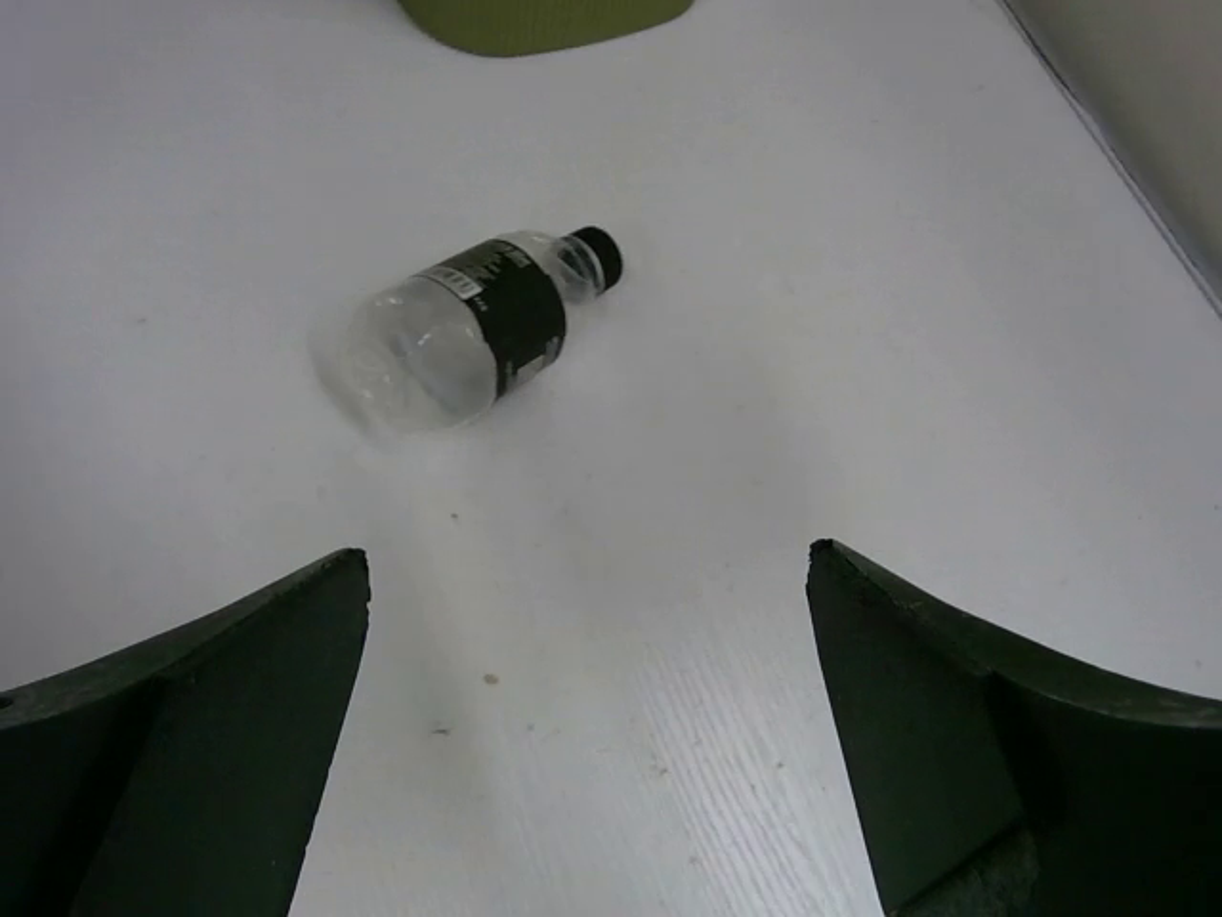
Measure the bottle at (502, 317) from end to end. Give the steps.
True size ≈ 14.2 cm
Edge pixels: (346, 395), (621, 258)
Apparent size = √((621 - 346)² + (395 - 258)²) = 307 px
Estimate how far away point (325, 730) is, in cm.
12.6
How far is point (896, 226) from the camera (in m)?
0.432
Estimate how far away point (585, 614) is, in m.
0.319
